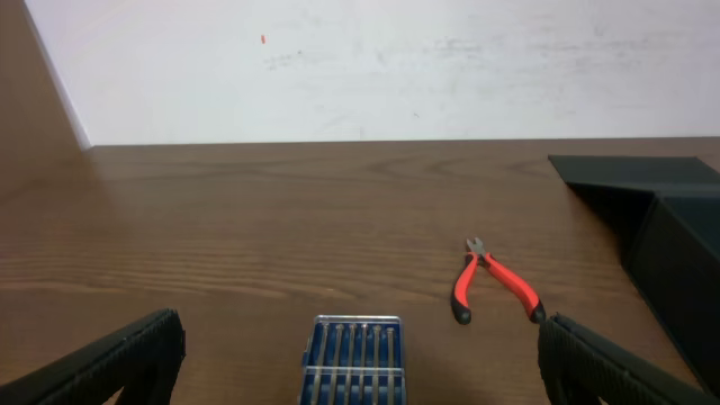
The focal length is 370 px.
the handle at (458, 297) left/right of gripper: right
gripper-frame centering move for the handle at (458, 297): 8.0 centimetres to the right; 13.2 centimetres down
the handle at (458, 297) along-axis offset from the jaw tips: 16.8 centimetres
